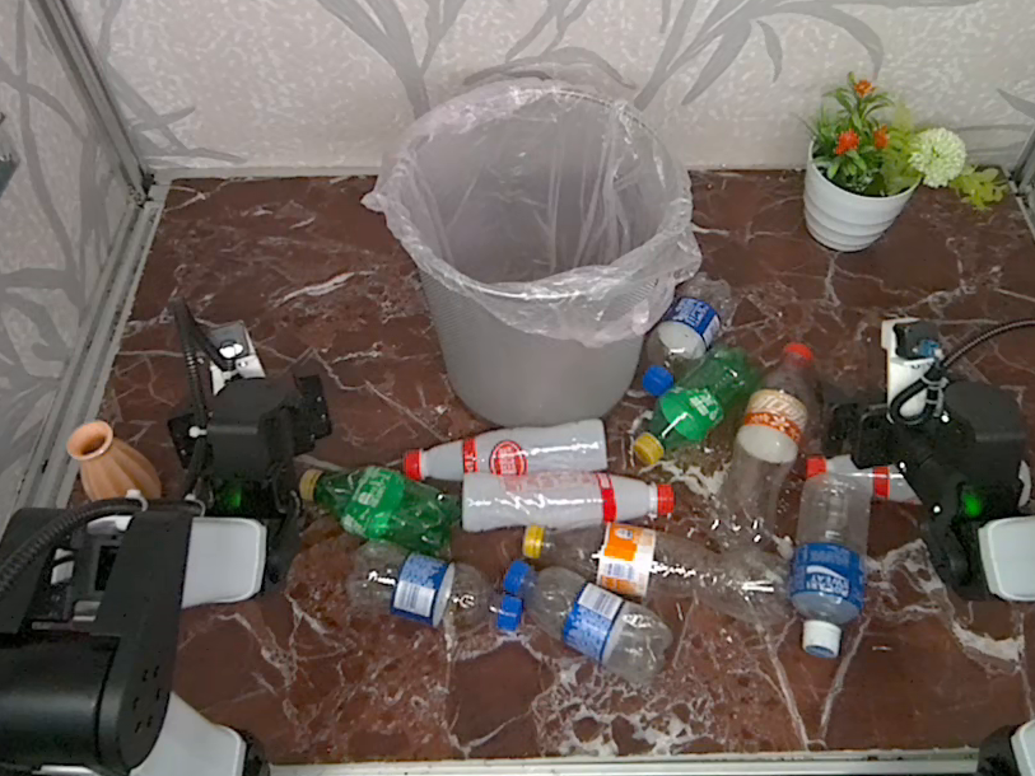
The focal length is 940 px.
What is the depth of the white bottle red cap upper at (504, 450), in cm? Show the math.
Edge pixels: (402, 456), (607, 443)
True span ≈ 20.6 cm
Apparent span = √((607 − 402)² + (456 − 443)²) = 205 px
Distance = focal length × true span ÷ apparent span = 940 × 20.6 ÷ 205 = 94.5 cm
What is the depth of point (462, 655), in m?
0.85
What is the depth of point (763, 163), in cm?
126.4
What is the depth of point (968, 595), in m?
0.72
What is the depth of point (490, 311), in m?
0.78
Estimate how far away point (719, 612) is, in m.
0.87
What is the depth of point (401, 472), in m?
0.93
